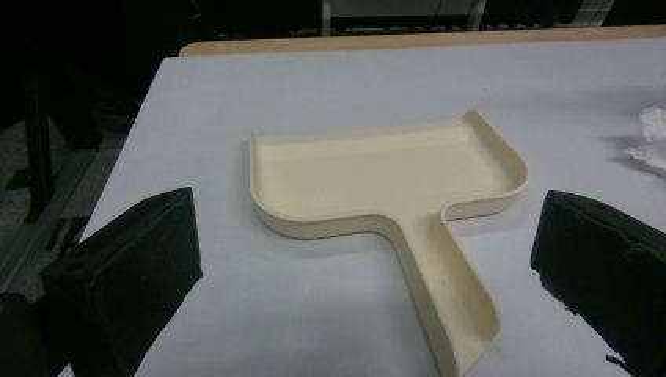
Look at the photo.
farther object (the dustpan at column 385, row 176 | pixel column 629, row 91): pixel column 629, row 91
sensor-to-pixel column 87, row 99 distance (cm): 117.8
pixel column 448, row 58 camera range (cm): 37.8
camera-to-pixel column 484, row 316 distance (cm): 15.2
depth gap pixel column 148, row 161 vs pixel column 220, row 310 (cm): 8.0
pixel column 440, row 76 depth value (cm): 34.6
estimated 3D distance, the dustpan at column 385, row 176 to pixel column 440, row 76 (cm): 17.4
